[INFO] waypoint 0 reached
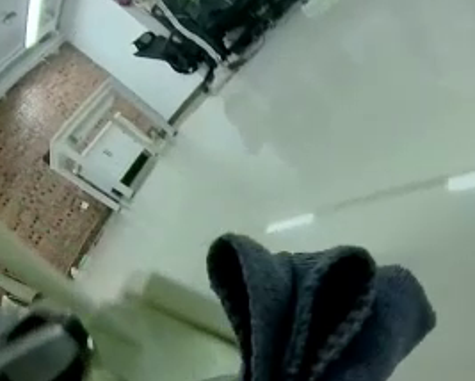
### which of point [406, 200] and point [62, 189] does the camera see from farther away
point [62, 189]

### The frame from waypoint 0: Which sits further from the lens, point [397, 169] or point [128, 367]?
point [397, 169]

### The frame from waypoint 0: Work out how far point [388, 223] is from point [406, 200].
2.2 centimeters

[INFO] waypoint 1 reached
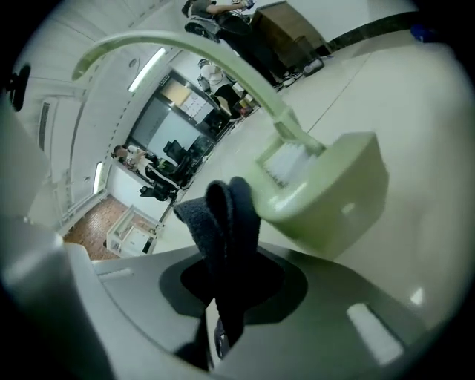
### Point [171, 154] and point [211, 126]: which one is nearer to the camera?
point [171, 154]

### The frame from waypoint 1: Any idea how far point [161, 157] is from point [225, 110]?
247.2 centimeters

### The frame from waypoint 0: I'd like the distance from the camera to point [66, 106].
405.7 centimeters

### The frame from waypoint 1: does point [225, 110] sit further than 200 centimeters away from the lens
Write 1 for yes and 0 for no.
1

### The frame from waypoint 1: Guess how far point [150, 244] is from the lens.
273.1 centimeters

